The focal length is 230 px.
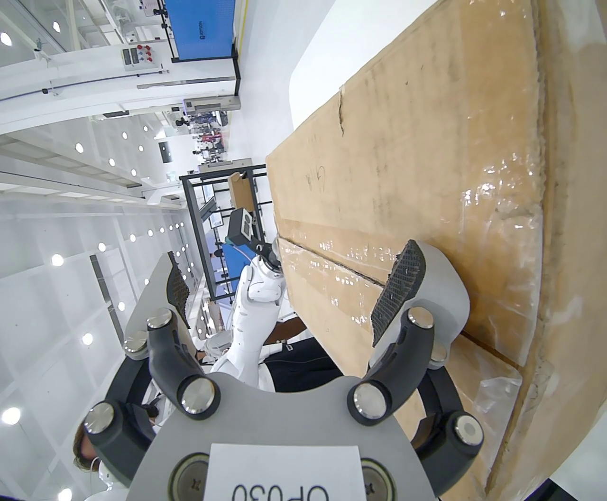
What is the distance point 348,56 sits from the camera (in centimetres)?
33.9

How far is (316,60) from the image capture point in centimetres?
43.5

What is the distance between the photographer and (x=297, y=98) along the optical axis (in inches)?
22.76

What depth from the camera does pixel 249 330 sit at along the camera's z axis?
21.46 inches

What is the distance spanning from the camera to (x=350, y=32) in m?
0.318

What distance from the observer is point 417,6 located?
0.689 feet

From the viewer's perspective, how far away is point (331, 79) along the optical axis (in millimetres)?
404

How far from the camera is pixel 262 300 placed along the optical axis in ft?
1.750

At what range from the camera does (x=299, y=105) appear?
57.0 cm
